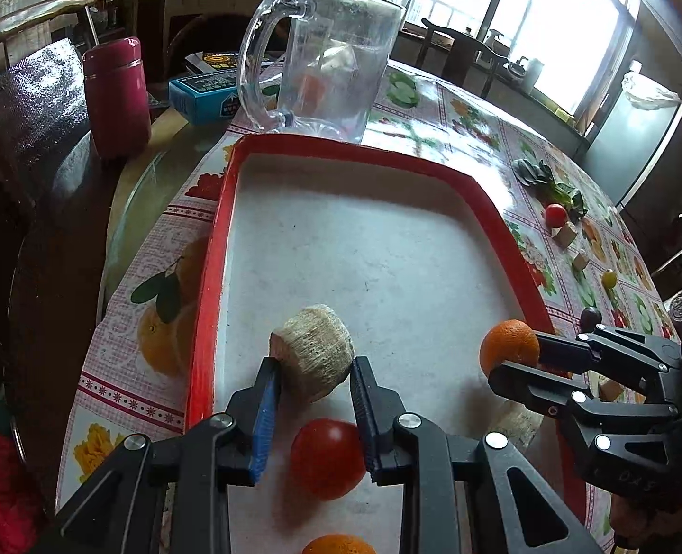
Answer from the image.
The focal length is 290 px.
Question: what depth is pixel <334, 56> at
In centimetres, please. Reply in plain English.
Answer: Measured from the camera, pixel <334, 56> is 16.8 centimetres away.

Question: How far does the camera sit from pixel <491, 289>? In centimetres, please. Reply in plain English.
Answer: The range from the camera to pixel <491, 289> is 20.0 centimetres.

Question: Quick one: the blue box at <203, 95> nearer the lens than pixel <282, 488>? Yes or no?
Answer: no

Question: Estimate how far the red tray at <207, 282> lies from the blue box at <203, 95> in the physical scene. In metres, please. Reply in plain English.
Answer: Measured in 3D, the distance from the blue box at <203, 95> to the red tray at <207, 282> is 0.215 metres.

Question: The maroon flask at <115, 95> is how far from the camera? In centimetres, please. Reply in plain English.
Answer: Measured from the camera, the maroon flask at <115, 95> is 17.7 centimetres away.

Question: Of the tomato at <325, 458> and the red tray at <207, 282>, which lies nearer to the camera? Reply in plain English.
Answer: Depth-wise, of the tomato at <325, 458> and the red tray at <207, 282>, the nearer is the tomato.

